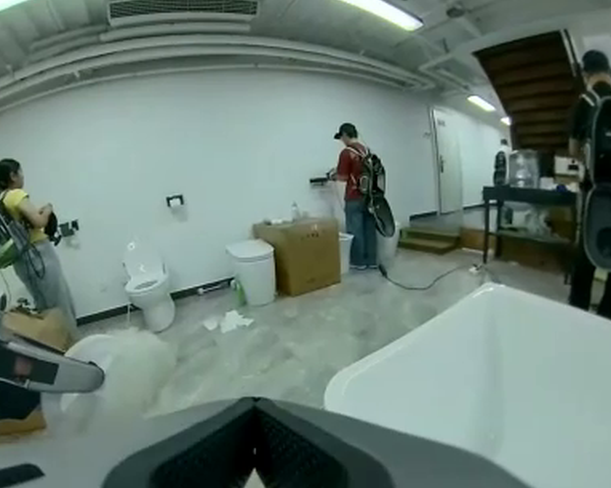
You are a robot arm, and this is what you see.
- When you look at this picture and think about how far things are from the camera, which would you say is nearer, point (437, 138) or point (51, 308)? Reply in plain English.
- From the camera's viewpoint, the closer of point (437, 138) and point (51, 308) is point (51, 308).
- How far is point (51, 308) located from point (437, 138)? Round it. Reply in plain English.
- In the real scene, point (51, 308) and point (437, 138) are separated by 19 ft, point to point.
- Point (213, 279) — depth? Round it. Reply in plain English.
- From the lens, point (213, 279) is about 8 ft away.
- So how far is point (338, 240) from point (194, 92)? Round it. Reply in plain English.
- The distance of point (338, 240) from point (194, 92) is about 7 ft.
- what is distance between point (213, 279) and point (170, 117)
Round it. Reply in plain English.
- Measured point to point, point (213, 279) and point (170, 117) are 6 ft apart.
